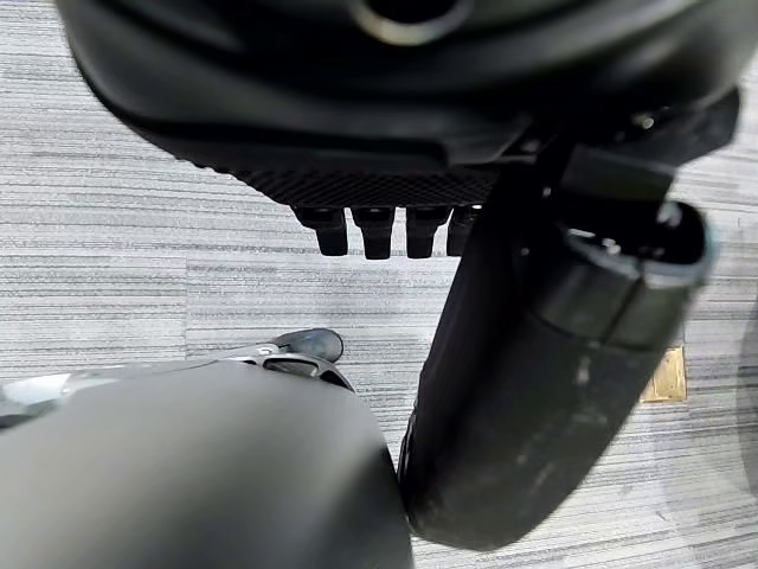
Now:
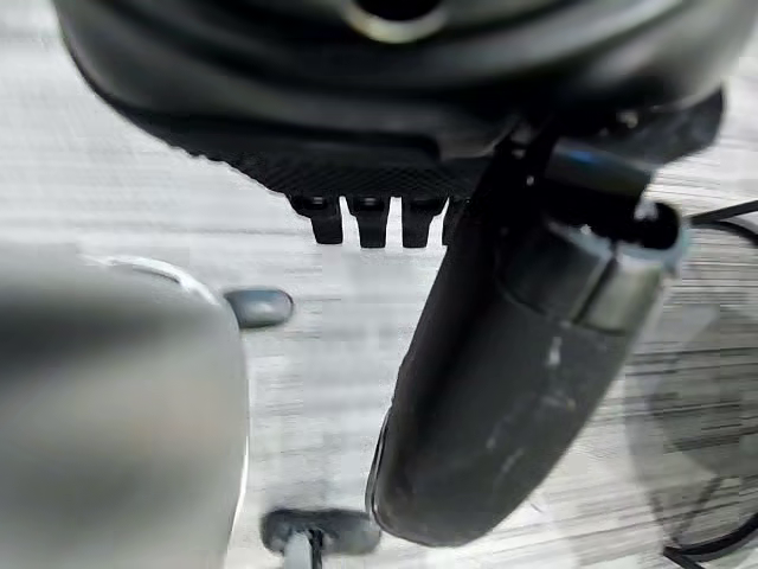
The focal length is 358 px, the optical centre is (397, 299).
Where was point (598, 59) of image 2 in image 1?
on the gripper
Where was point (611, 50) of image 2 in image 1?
on the gripper
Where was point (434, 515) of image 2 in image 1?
on the gripper
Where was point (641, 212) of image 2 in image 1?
on the gripper
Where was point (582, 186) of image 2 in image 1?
on the gripper
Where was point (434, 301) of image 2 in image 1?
on the gripper
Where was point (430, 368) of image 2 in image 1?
on the gripper
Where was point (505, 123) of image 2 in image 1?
on the gripper
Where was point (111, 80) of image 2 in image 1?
on the gripper
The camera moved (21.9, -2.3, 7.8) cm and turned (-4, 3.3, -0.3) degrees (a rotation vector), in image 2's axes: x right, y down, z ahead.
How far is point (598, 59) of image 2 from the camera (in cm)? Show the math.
In image 1: it moves with the camera, so can't triangulate
Estimated depth ≈ 4.6 cm
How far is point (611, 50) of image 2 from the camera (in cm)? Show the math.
In image 1: it moves with the camera, so can't triangulate
Estimated depth ≈ 4.5 cm
